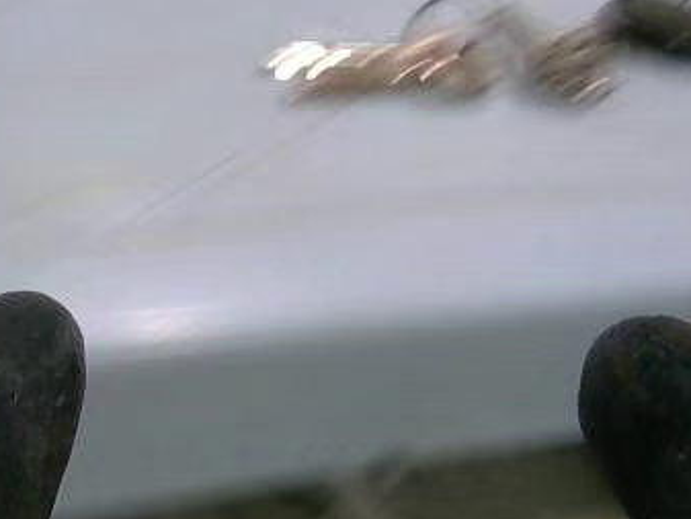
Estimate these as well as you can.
Prompt: Pixel (673, 177) is how far from the camera? Give it in centimeters. Leave out the unit.
Response: 20.7

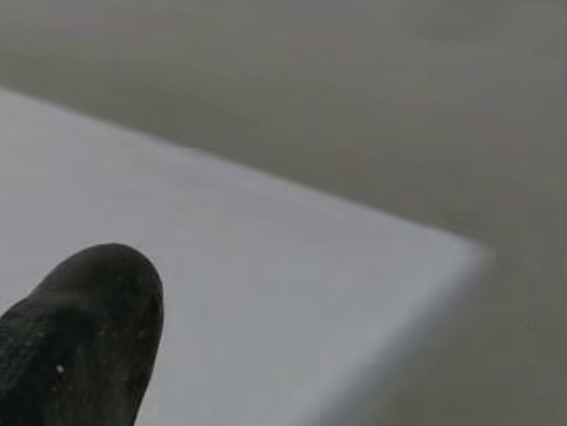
Prompt: Pixel (157, 293) is how far from the camera? Give it in centimeters. Leave out the unit.
Response: 10.0

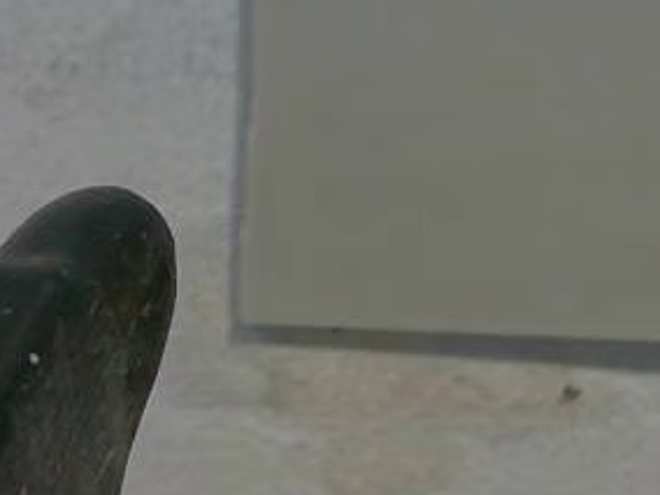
Prompt: Pixel (503, 331) is how far from the camera? Give it in centimeters. Leave out the unit.
Response: 24.1

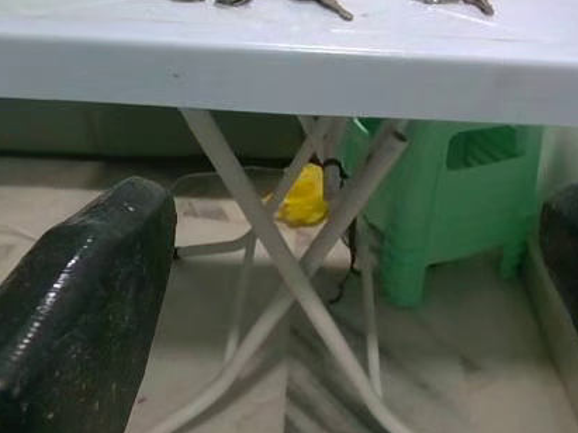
Prompt: Pixel (447, 151) is how far from the camera? Give it in centimeters. Leave out the unit.
Response: 98.0

